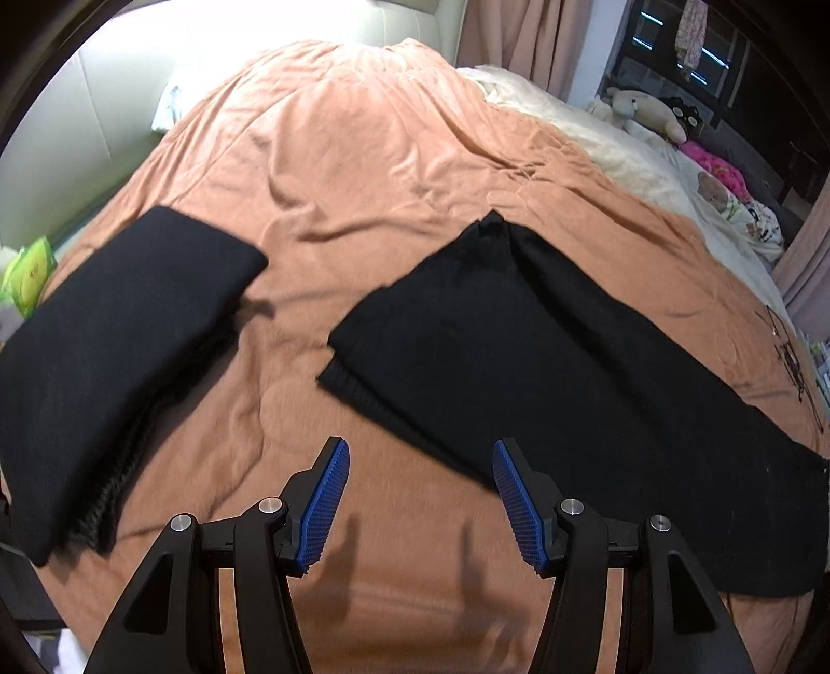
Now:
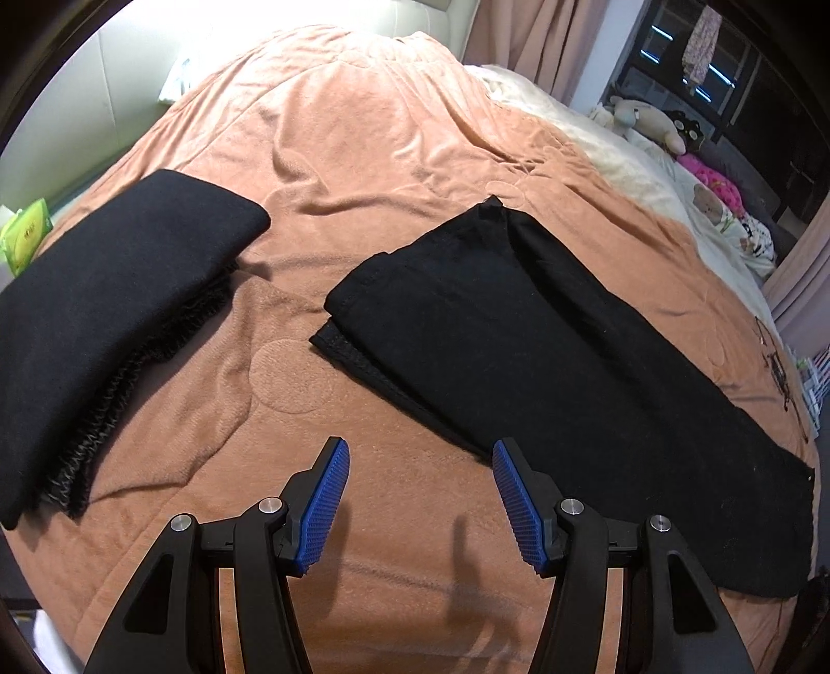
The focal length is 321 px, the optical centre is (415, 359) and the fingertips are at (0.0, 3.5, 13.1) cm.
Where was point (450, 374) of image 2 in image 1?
[454, 407]
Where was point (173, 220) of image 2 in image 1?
[172, 263]
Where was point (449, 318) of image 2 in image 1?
[452, 349]
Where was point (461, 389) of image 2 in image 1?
[466, 422]
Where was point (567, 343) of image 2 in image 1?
[572, 363]
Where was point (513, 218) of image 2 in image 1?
[514, 231]
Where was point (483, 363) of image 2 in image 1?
[488, 393]
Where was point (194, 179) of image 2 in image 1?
[191, 216]
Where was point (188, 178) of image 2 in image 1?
[184, 216]
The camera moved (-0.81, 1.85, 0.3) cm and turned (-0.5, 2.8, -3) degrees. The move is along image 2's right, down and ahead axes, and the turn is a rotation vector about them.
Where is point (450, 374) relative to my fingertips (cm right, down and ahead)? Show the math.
In image 1: (454, 407)
Lens distortion: small
With the camera's turn undone = (454, 407) rotated by (0.5, -2.8, 3) degrees = (436, 405)
Shift in y = 405 - 374 = 31 px
Pixels from centre = 405 - 359 = 46 px
Depth = (focal length · move down - pixels from centre · move ahead) / shift = (321 · 1.85 - 46 · 0.3) / 31 = (593.85 - 13.8) / 31 = 580.05 / 31 = 18.7 cm
Right of the camera = (x - centre x) · depth / focal length = (450 - 415) · 18.7 / 321 = 2.0 cm
Down from the camera = (y - centre y) · depth / focal length = (374 - 359) · 18.7 / 321 = 0.9 cm
Offset = (right, down, depth) - fingertips = (2.0, 0.9, 18.7) - (0.0, 3.5, 13.1) = (2.0, -2.6, 5.6) cm
Between the fingers? no
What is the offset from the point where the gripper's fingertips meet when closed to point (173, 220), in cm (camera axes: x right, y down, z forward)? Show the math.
In image 1: (172, 263)
Lens distortion: too large to triangulate
Estimated depth ≈ 15.8 cm
Right of the camera ≈ -16.7 cm
Down from the camera ≈ -9.6 cm
Offset = (right, down, depth) - fingertips = (-16.7, -9.6, 15.8) - (0.0, 3.5, 13.1) = (-16.7, -13.1, 2.7) cm
Between the fingers? no
